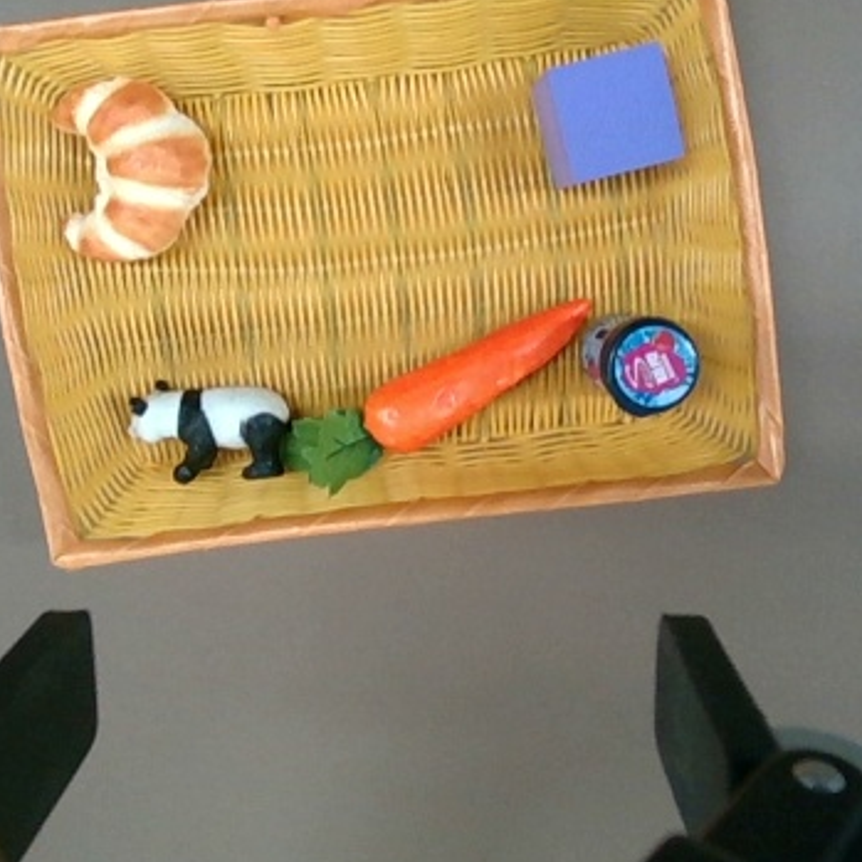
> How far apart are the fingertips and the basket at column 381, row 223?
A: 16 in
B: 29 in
A
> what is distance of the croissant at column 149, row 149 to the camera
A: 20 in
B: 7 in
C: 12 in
A
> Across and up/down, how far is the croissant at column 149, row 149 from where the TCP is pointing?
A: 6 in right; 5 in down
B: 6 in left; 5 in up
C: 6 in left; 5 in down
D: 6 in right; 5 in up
B
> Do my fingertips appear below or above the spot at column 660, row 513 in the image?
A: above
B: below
B
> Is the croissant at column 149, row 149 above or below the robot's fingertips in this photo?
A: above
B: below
A
